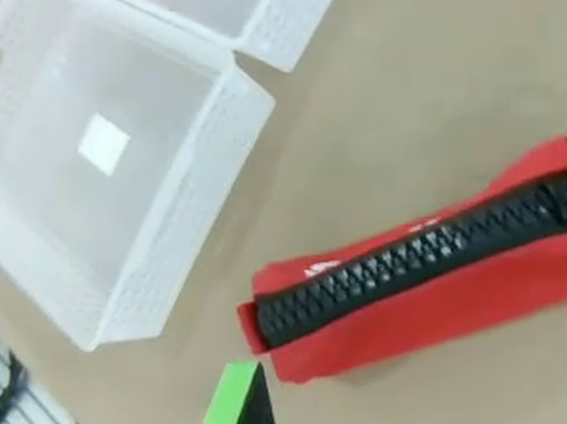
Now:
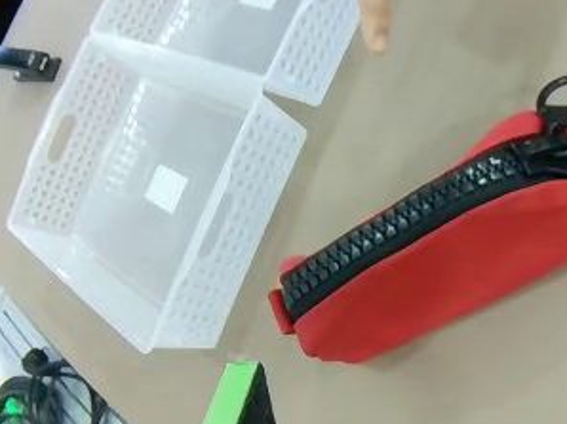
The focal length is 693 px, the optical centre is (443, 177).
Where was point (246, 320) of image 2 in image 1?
[194, 307]
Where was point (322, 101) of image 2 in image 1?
[294, 68]
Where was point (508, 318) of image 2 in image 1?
[501, 345]
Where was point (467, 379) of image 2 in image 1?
[450, 405]
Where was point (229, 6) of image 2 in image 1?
out of view
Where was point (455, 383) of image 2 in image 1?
[437, 408]
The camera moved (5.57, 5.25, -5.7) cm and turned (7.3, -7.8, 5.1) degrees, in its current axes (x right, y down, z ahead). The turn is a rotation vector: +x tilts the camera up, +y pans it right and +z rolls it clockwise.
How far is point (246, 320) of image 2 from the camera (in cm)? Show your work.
Match in image 1: (194, 307)
Lens distortion: too large to triangulate
Depth by eye ≈ 52.0 cm
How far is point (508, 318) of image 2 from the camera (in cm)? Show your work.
Match in image 1: (501, 345)
Lens distortion: small
Without the rotation = (501, 345) rotated by (-7.3, 7.8, -5.1) degrees = (622, 436)
Disparity in y = 436 - 318 = 118 px
Pixels from centre = 436 - 177 = 259 px
Depth = (focal length · move down - pixels from centre · move ahead) / disparity = (693 · 5.25 - 259 · (-5.7)) / 118 = (3638.25 - (-1476.3)) / 118 = 5114.55 / 118 = 43.3 cm
